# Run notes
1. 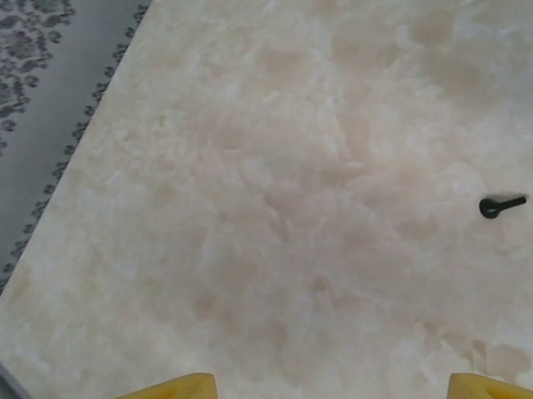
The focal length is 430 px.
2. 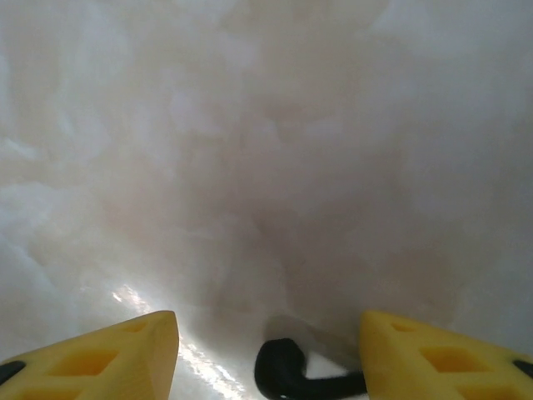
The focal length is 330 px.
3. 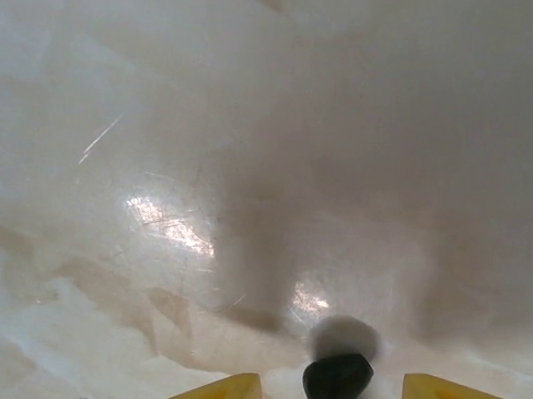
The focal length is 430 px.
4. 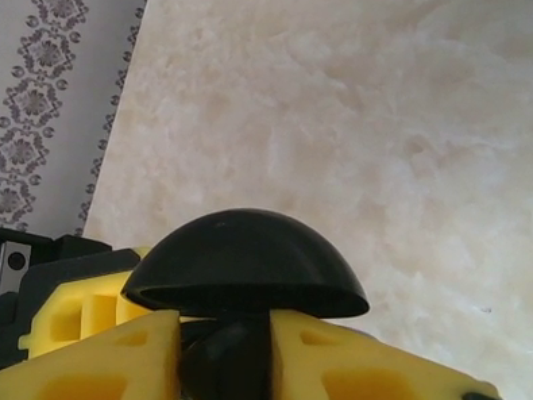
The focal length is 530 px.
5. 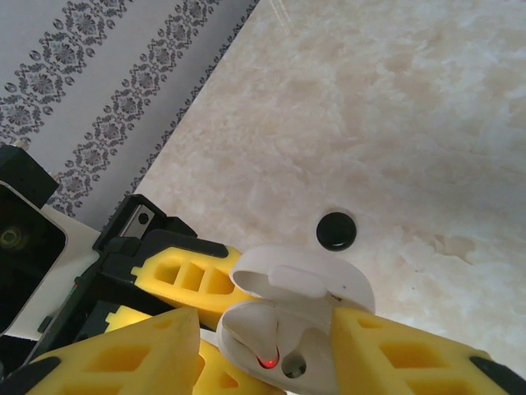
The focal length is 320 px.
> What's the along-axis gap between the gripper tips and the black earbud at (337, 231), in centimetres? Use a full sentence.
To be level with the black earbud at (337, 231), the gripper must still advance 26.9cm.
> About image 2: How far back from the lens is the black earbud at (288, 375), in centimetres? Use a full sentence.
The photo places the black earbud at (288, 375) at a depth of 9.0cm.
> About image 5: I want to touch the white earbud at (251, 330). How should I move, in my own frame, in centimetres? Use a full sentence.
The gripper-frame move from the fingertips to the white earbud at (251, 330) is 0.4cm left, 0.4cm down and 0.1cm forward.
